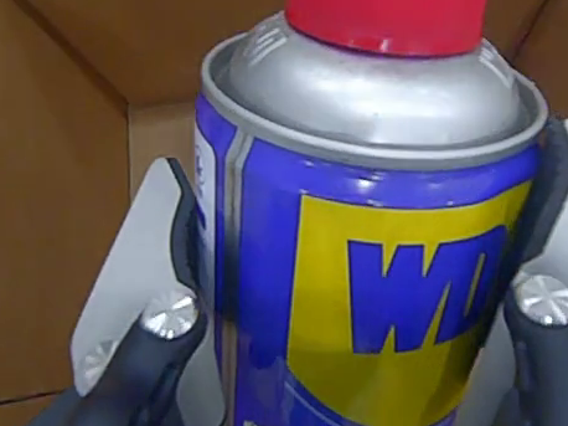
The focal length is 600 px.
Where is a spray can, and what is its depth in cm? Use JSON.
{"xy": [367, 145], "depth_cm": 8.5}
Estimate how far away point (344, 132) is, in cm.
8.7
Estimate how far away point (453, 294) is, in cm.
9.6
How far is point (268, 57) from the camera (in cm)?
9.5
